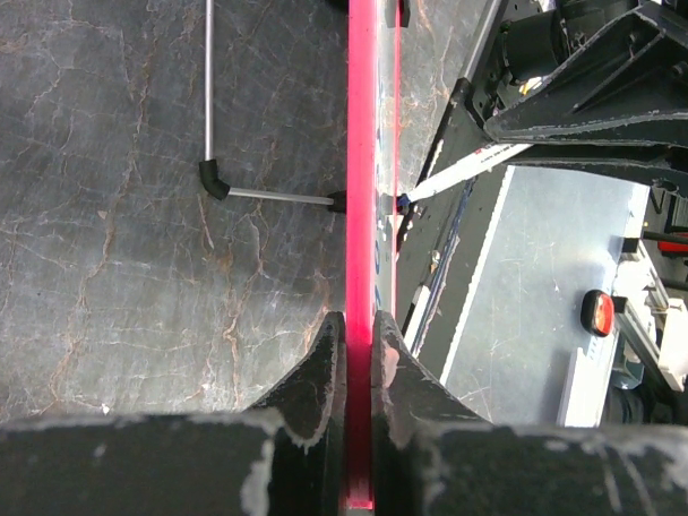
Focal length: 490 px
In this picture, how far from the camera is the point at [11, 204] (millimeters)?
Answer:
238 mm
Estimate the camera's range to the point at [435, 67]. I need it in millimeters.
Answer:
456 mm
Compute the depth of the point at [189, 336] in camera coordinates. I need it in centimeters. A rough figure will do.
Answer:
30 cm
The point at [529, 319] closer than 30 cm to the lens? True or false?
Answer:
False
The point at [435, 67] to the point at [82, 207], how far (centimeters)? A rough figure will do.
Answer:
33 cm
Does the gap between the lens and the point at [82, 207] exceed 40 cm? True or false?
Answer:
False
